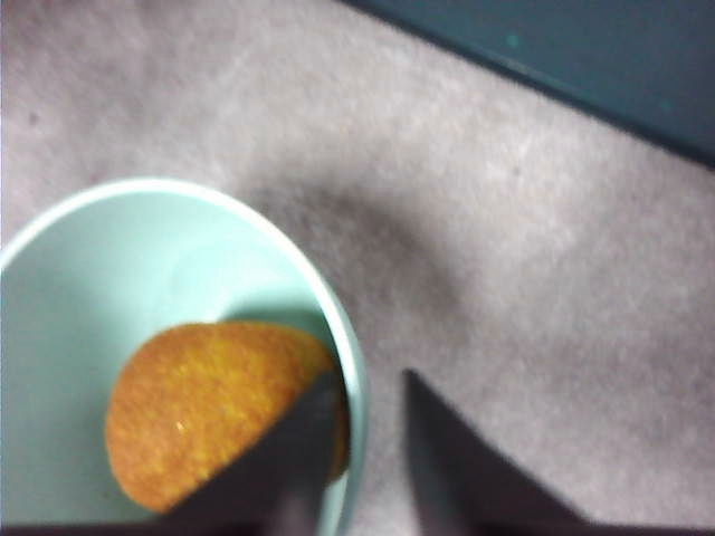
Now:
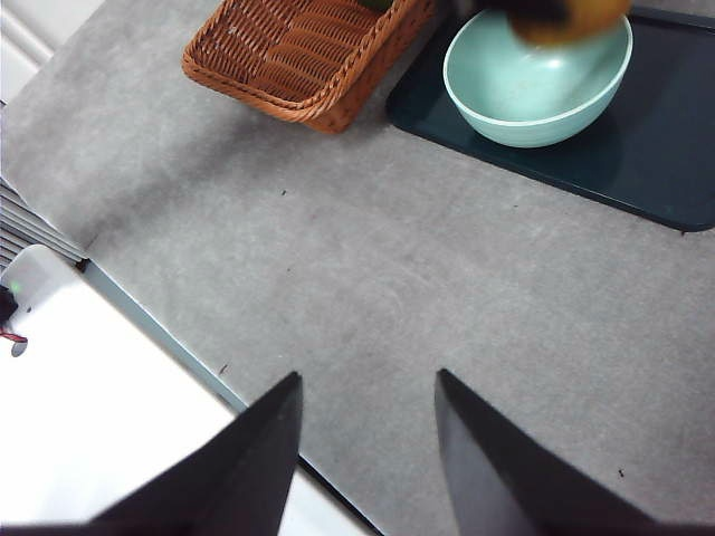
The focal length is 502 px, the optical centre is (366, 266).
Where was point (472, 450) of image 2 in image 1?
on the gripper
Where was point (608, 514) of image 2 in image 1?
on the gripper
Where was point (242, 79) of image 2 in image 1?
out of view
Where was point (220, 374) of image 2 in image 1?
out of view
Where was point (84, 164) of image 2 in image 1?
out of view
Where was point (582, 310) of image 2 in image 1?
[666, 441]
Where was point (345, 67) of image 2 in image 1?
out of view
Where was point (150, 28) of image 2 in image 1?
out of view
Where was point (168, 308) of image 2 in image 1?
out of view
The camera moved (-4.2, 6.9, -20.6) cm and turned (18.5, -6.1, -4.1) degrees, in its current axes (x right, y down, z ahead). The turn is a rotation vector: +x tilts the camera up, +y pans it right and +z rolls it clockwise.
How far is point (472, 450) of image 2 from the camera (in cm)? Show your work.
In image 1: it moves with the camera, so can't triangulate
Depth by eye ≈ 9.0 cm
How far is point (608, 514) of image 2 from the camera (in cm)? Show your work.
In image 1: it moves with the camera, so can't triangulate
Depth by eye ≈ 6.7 cm
